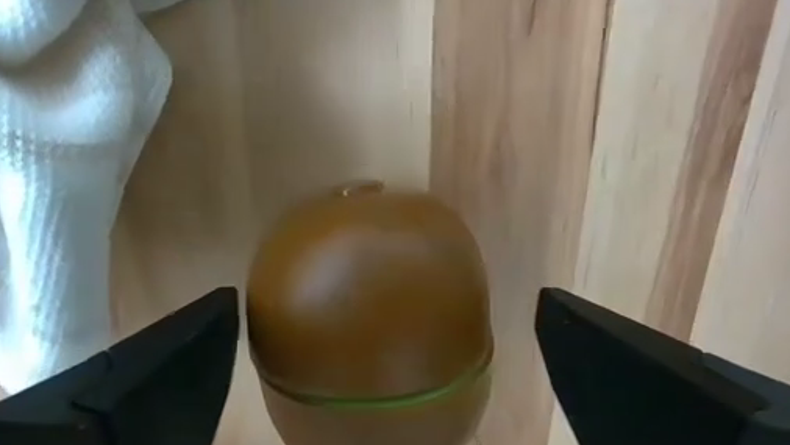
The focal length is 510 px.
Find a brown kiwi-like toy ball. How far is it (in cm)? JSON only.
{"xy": [369, 289], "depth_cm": 9.3}
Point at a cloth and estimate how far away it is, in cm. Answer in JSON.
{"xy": [11, 74], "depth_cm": 7.6}
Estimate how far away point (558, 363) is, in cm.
9.8
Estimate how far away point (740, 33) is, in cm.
12.7
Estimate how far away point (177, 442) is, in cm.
7.6
